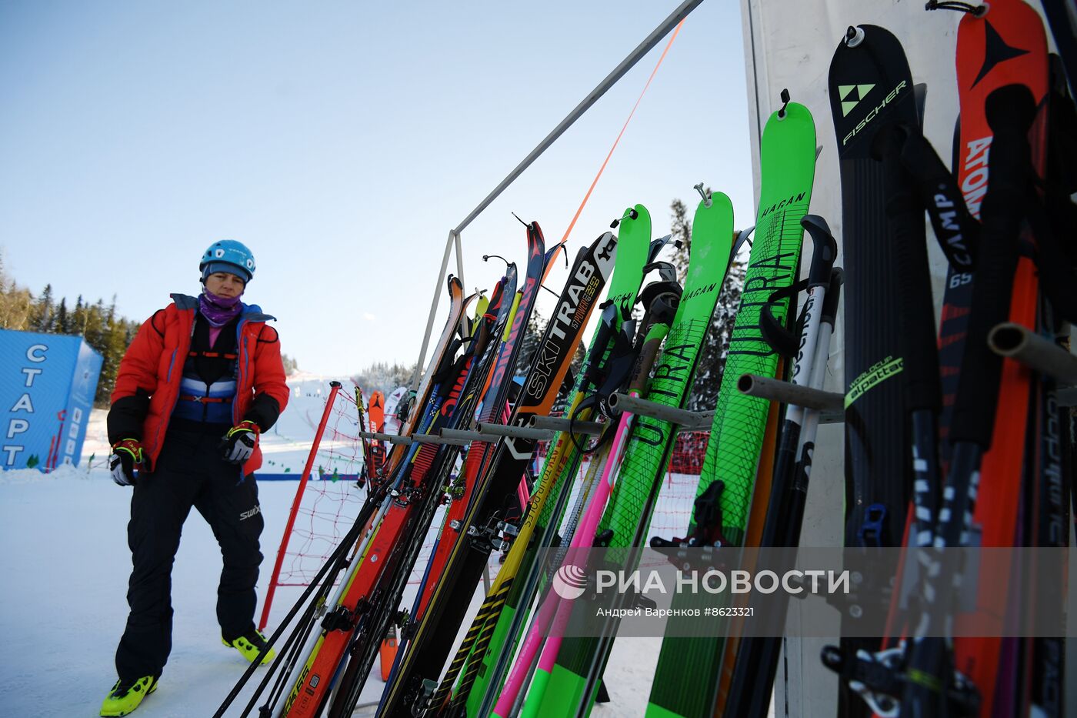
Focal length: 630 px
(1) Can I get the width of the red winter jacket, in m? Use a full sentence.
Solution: Edge to edge, the red winter jacket spans 0.65 m.
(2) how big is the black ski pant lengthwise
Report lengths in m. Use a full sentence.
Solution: The object referred to as the black ski pant is roughly 0.95 m long.
